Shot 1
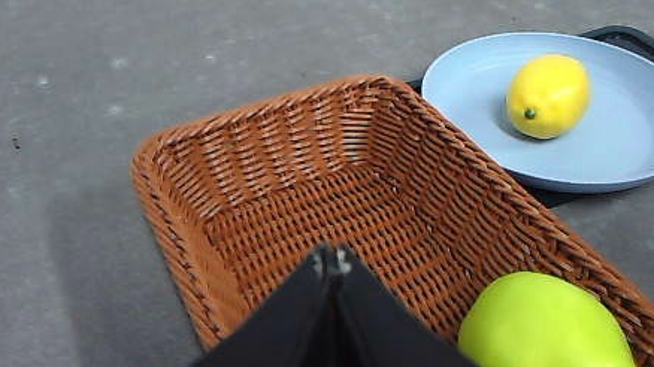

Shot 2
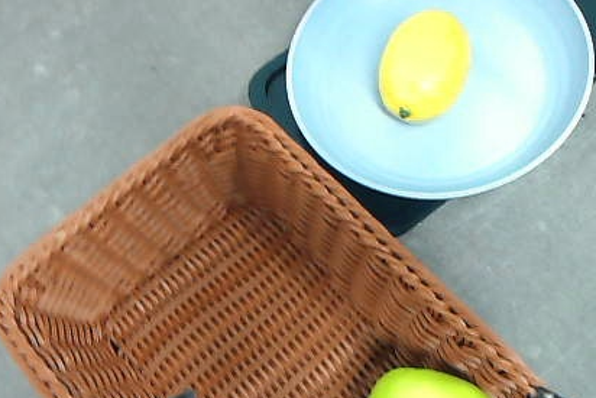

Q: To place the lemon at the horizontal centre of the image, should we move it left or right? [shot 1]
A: left
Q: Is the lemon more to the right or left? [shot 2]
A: right
